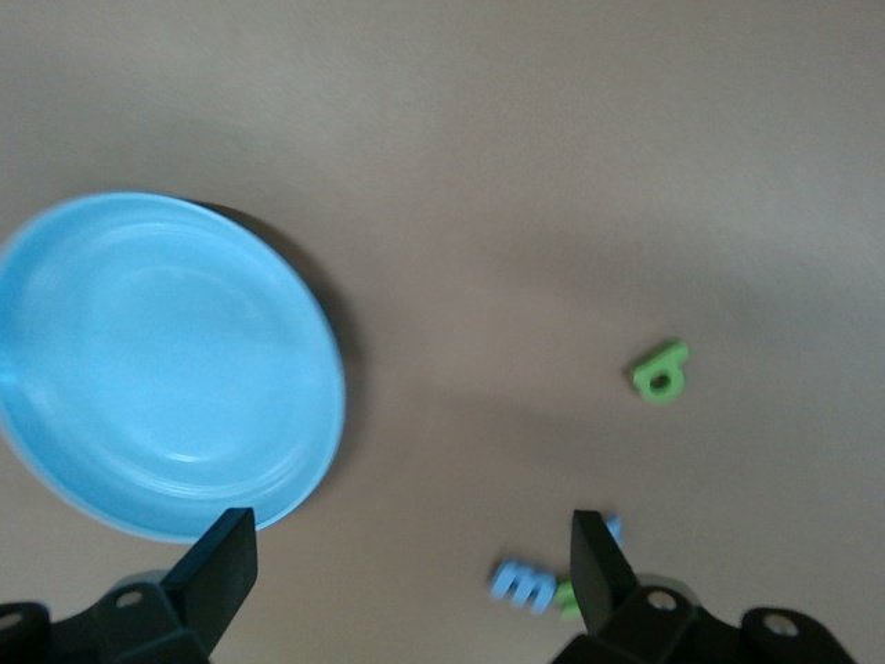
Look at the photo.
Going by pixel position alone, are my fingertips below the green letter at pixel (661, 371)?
Yes.
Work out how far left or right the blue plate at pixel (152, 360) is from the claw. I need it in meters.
Left: 0.16 meters.
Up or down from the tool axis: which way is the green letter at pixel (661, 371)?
Up.
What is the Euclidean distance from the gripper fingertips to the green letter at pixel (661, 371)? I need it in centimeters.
18 centimeters.
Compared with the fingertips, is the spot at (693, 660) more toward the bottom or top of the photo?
Bottom.
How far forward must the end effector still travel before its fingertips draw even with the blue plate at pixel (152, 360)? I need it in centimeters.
14 centimeters.
